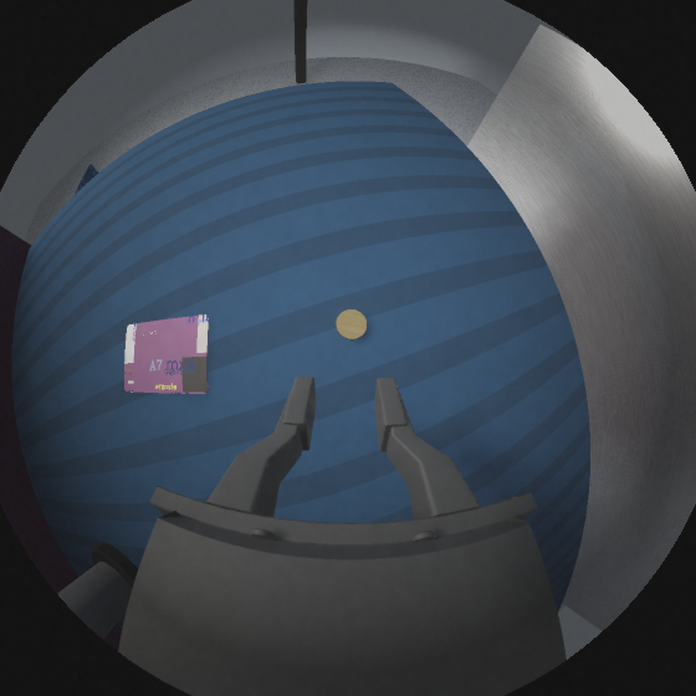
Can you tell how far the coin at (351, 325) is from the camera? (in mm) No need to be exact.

149

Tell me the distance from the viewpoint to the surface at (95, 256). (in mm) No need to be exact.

138

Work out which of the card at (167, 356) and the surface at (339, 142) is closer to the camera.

card at (167, 356)

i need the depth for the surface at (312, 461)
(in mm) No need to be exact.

136

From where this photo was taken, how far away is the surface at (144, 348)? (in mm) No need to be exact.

134

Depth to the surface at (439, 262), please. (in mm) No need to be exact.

164

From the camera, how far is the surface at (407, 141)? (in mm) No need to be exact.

188

